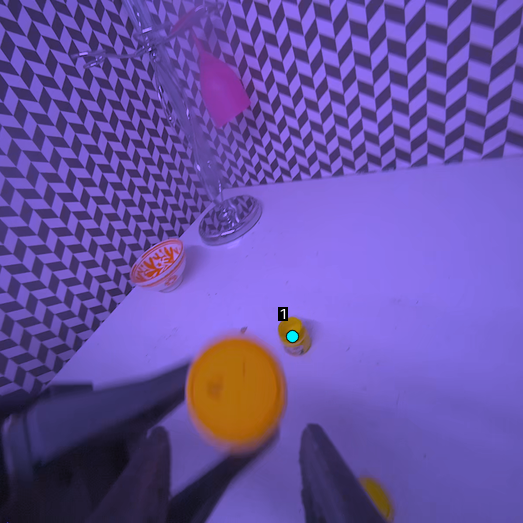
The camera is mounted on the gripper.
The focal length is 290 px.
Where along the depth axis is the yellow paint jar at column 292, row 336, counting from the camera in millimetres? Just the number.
330
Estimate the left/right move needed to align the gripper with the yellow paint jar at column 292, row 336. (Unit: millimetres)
77 right
